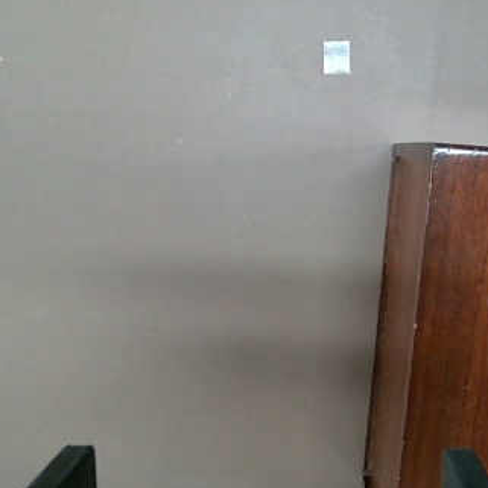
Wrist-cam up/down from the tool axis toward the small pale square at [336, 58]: up
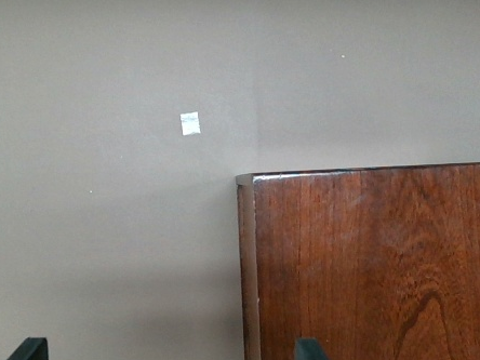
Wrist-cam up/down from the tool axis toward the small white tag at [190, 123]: up
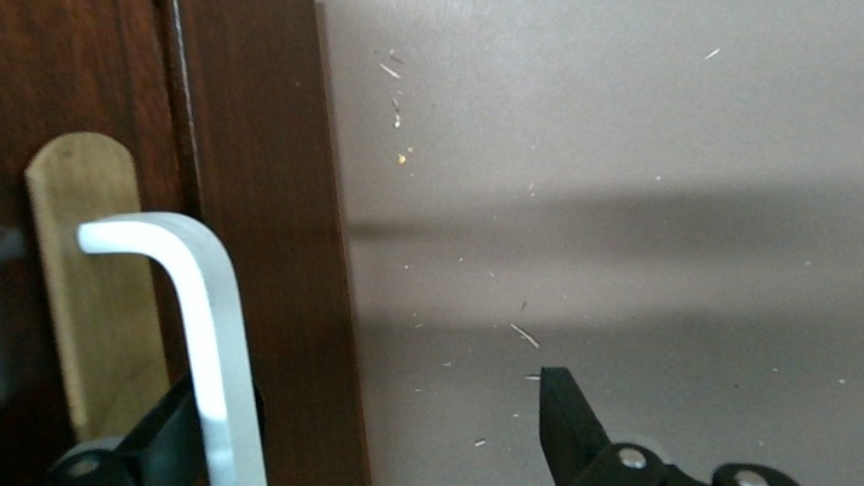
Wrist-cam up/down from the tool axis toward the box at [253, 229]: up
